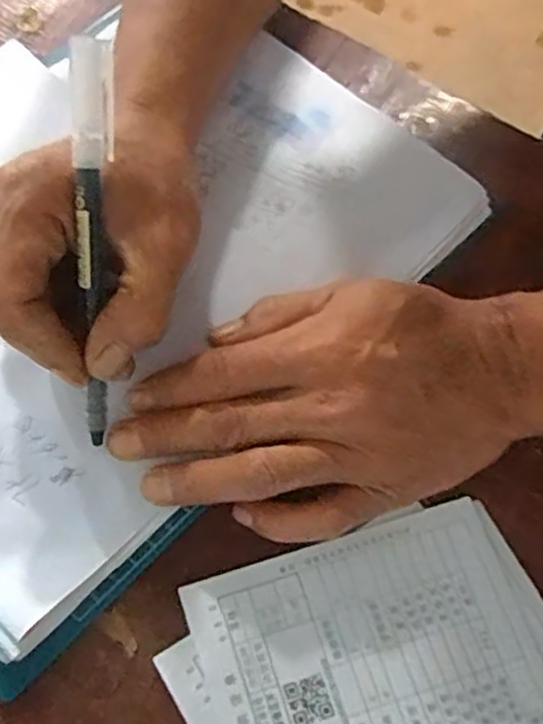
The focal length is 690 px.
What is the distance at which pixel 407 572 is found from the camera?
0.951 feet

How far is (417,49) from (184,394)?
1.293 meters

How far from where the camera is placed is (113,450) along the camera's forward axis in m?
0.283

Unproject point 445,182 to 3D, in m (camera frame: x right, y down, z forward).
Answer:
(0.083, -0.087, 0.359)

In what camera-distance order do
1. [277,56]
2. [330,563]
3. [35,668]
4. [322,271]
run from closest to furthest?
[35,668]
[330,563]
[322,271]
[277,56]

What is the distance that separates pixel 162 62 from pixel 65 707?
0.270 m

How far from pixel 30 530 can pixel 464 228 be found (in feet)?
0.795

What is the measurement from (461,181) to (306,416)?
6.38 inches

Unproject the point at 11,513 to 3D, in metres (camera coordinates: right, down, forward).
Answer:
(-0.107, 0.063, 0.271)

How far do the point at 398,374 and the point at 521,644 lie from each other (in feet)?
0.394

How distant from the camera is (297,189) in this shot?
13.62 inches

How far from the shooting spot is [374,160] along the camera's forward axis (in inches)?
14.25

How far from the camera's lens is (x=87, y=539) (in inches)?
10.66

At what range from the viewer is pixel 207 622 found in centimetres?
26.9

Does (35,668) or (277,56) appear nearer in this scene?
(35,668)

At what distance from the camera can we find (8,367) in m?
0.292

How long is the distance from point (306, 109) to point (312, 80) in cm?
1.9

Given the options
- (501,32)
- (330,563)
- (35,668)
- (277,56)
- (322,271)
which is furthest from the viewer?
(501,32)

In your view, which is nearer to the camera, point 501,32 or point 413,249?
point 413,249

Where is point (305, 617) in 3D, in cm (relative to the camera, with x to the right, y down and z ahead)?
(1.2, 10.3, 27.7)

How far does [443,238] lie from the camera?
0.344 meters

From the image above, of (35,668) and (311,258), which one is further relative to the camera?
(311,258)

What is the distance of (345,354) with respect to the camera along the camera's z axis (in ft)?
0.862
